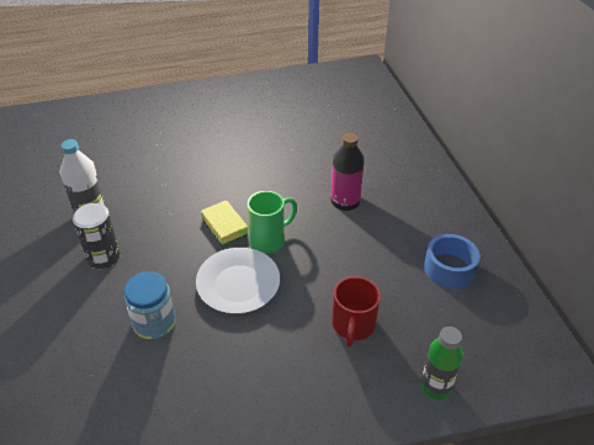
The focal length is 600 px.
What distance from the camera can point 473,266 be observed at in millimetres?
1113

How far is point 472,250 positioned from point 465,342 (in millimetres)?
178

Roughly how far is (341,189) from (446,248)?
0.763ft

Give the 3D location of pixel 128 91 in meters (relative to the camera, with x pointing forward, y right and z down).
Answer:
(1.608, -0.461, -0.358)

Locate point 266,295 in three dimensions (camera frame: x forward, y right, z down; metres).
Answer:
(1.106, -0.056, 0.131)

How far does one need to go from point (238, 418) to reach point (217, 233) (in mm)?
379

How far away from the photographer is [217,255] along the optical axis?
3.832ft

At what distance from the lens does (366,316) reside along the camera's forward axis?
101.2cm

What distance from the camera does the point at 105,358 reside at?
1.024 meters

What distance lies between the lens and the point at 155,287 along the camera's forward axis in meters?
1.004

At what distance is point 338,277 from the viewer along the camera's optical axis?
115.3cm

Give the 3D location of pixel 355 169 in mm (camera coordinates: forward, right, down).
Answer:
(1204, 115, -105)

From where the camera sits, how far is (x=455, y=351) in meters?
0.907

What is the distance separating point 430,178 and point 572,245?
0.363m

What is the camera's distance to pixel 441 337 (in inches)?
35.37

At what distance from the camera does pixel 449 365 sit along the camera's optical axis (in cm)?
91.4
